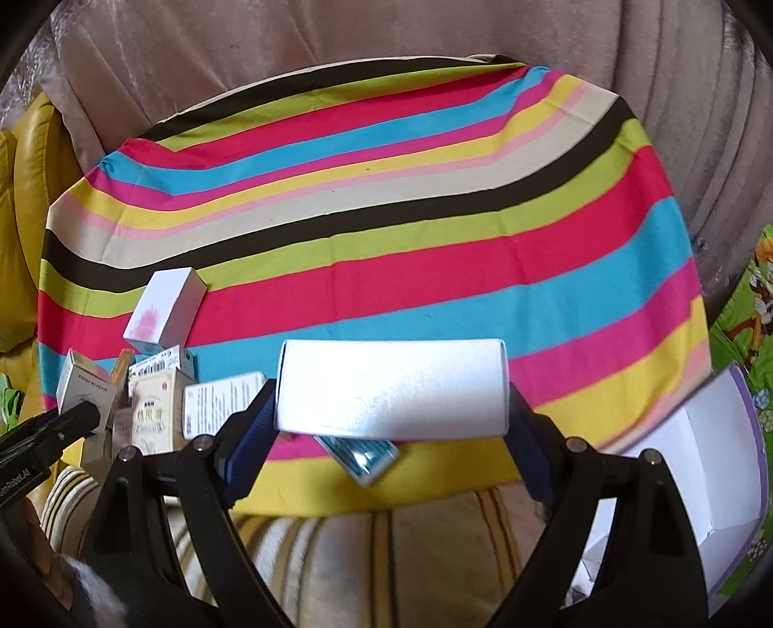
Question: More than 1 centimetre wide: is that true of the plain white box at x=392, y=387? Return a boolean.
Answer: true

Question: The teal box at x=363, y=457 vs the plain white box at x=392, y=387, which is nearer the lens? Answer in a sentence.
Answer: Weighing the teal box at x=363, y=457 against the plain white box at x=392, y=387 for camera distance, the nearer is the plain white box.

